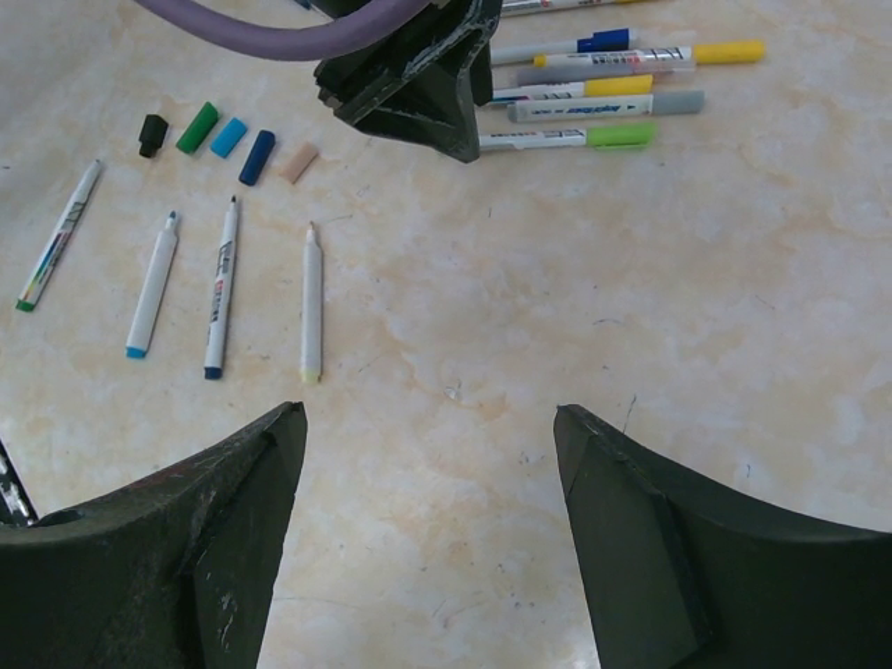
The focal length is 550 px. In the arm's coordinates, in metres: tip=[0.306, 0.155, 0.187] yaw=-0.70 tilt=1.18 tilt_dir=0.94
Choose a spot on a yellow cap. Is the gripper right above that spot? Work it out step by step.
Yellow cap: pixel (732, 52)
Where the gripper would land: (491, 464)
Error right in the picture ≈ 0.162 m
Error up in the picture ≈ 0.249 m
Picture right, in the arm's axes = (cos(yaw), sin(yaw)) = (cos(-0.70), sin(-0.70)) = (0.765, -0.644)
Picture up, in the arm's axes = (-sin(yaw), cos(yaw)) = (0.644, 0.765)
Move = error right × picture right + error up × picture up = 0.162 × (0.765, -0.644) + 0.249 × (0.644, 0.765) = (0.284, 0.086) m
New position = tip + move = (0.306, 0.155) + (0.284, 0.086) = (0.590, 0.241) m
Distance to move = √(0.284² + 0.086²) = 0.297 m
Lined up (within 0.02 m)? 0.297 ≥ 0.02, so no
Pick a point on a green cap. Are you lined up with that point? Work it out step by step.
Green cap: pixel (633, 135)
Where the gripper would land: (491, 464)
Error right in the picture ≈ 0.097 m
Error up in the picture ≈ 0.197 m
Picture right, in the arm's axes = (cos(yaw), sin(yaw)) = (cos(-0.70), sin(-0.70)) = (0.765, -0.644)
Picture up, in the arm's axes = (-sin(yaw), cos(yaw)) = (0.644, 0.765)
Move = error right × picture right + error up × picture up = 0.097 × (0.765, -0.644) + 0.197 × (0.644, 0.765) = (0.201, 0.088) m
New position = tip + move = (0.306, 0.155) + (0.201, 0.088) = (0.507, 0.243) m
Distance to move = √(0.201² + 0.088²) = 0.219 m
Lined up (within 0.02 m)? 0.219 ≥ 0.02, so no
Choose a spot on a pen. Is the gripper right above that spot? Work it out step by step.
Pen: pixel (73, 212)
Where the gripper would land: (491, 464)
Error right in the picture ≈ -0.319 m
Error up in the picture ≈ 0.194 m
Picture right, in the arm's axes = (cos(yaw), sin(yaw)) = (cos(-0.70), sin(-0.70)) = (0.765, -0.644)
Picture up, in the arm's axes = (-sin(yaw), cos(yaw)) = (0.644, 0.765)
Move = error right × picture right + error up × picture up = -0.319 × (0.765, -0.644) + 0.194 × (0.644, 0.765) = (-0.119, 0.354) m
New position = tip + move = (0.306, 0.155) + (-0.119, 0.354) = (0.187, 0.509) m
Distance to move = √((-0.119)² + 0.354²) = 0.373 m
Lined up (within 0.02 m)? 0.373 ≥ 0.02, so no
